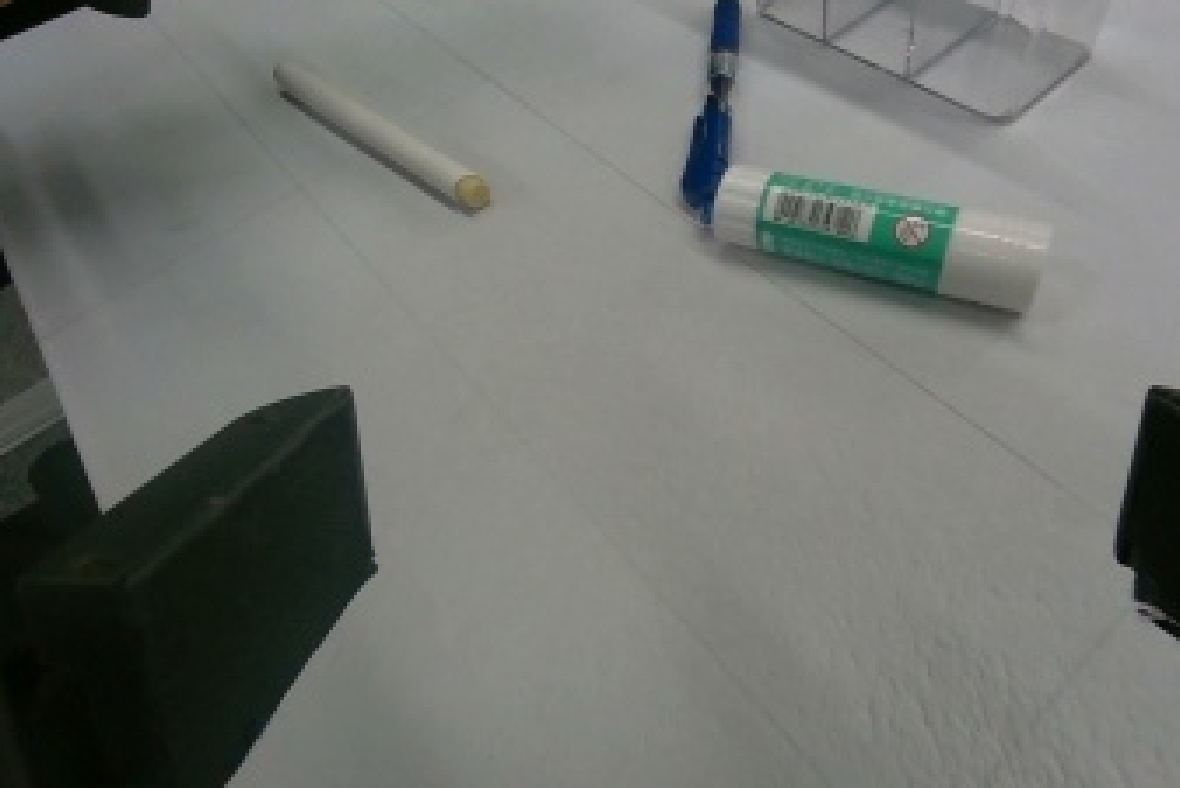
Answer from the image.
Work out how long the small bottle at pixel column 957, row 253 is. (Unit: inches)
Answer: 3.7 in
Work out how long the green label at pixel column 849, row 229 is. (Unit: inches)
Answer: 2.1 in
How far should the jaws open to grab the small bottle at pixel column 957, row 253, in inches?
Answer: 0.9 in
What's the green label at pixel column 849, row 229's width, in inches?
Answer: 0.9 in
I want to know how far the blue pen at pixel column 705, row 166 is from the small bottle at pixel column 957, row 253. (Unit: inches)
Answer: 3.7 in
